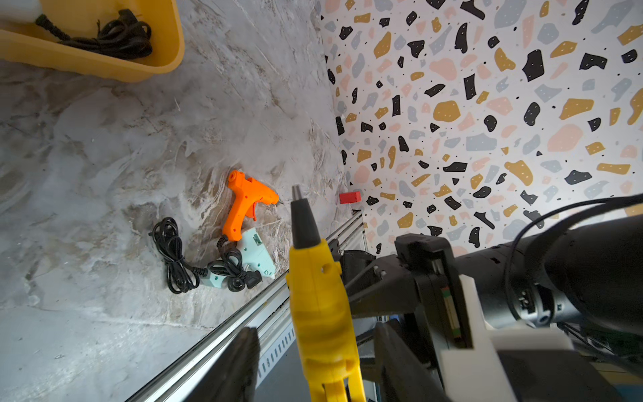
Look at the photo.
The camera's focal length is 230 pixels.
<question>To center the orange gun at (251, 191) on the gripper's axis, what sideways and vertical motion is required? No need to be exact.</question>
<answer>left: 11 centimeters, down: 6 centimeters</answer>
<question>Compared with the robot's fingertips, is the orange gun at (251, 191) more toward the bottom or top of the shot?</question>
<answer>top</answer>
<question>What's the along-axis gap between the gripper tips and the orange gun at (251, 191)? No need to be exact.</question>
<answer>29 centimeters</answer>
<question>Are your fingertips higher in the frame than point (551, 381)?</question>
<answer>yes</answer>
